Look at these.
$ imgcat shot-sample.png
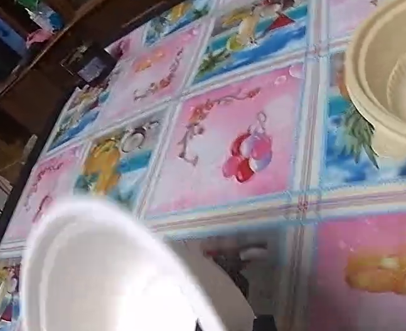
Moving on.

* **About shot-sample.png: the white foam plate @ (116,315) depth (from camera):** 19.2 cm
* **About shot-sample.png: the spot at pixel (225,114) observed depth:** 31.8 cm
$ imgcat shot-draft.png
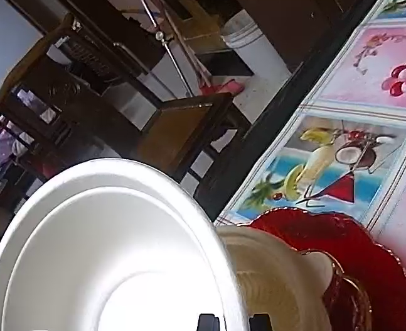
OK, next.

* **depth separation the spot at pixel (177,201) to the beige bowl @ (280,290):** 3.2 cm
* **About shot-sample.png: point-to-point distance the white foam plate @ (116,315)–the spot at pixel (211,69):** 26.4 cm
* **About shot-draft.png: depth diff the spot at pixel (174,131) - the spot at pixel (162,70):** -215.1 cm
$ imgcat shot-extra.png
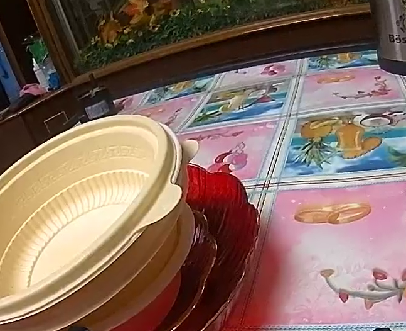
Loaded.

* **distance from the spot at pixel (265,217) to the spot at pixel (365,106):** 20.7 cm
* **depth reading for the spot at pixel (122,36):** 147.0 cm
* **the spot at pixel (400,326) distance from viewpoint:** 16.1 cm
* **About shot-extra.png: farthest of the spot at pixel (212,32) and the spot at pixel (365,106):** the spot at pixel (212,32)
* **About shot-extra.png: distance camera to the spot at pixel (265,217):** 27.7 cm
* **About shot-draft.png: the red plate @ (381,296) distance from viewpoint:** 18.2 cm
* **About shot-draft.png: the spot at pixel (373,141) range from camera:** 30.3 cm
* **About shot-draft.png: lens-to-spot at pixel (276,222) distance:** 26.0 cm
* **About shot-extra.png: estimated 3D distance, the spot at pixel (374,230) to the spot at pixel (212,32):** 123.2 cm
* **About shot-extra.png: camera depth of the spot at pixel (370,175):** 28.3 cm
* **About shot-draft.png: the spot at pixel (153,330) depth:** 17.4 cm
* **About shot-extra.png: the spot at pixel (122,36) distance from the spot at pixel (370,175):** 137.6 cm
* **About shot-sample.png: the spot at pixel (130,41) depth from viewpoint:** 60.5 cm
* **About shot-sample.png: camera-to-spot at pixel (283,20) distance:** 35.9 cm
